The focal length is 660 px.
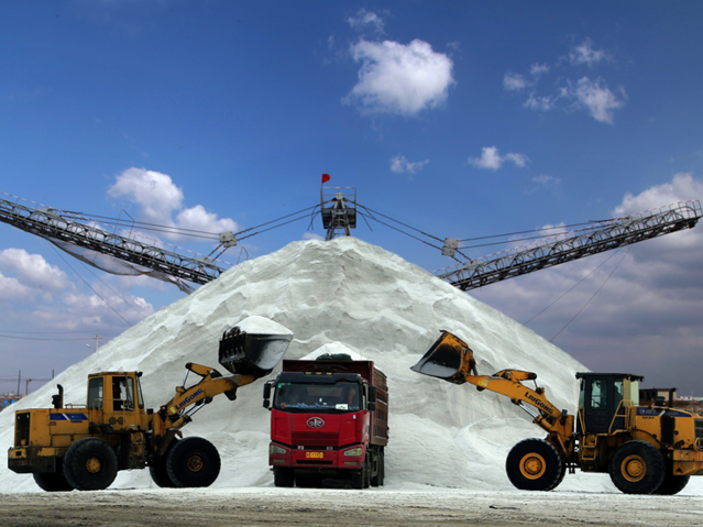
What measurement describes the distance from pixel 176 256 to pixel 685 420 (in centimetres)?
2922

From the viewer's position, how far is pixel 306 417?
45.5 ft

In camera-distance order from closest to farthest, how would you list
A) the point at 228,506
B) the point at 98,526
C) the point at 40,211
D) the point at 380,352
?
the point at 98,526 → the point at 228,506 → the point at 380,352 → the point at 40,211

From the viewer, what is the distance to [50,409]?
1383cm

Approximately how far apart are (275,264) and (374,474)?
15016 mm

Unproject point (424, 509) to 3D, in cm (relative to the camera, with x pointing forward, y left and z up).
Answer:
(986, -108, -368)

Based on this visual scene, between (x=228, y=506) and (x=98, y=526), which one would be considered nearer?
(x=98, y=526)

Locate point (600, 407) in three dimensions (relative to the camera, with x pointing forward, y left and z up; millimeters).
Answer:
(15257, -5702, -3311)

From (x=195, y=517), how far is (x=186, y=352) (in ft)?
51.9

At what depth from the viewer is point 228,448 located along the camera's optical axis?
62.3 feet

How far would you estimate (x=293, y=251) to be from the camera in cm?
3028

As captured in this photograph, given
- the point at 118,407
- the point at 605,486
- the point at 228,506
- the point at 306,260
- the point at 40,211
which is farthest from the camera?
the point at 40,211

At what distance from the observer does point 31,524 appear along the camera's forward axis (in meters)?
7.79

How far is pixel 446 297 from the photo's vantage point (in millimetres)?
28427

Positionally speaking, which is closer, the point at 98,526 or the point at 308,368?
the point at 98,526

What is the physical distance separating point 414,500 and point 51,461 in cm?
751

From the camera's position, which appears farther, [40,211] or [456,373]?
[40,211]

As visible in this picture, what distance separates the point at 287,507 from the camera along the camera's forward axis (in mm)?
9738

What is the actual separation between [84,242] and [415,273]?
1928 cm

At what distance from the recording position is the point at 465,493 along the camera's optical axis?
13783 mm

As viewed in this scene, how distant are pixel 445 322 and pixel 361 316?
348 cm

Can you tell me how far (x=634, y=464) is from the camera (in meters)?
14.3

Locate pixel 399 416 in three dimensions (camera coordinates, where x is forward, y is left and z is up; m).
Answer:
(20.66, -1.51, -4.79)
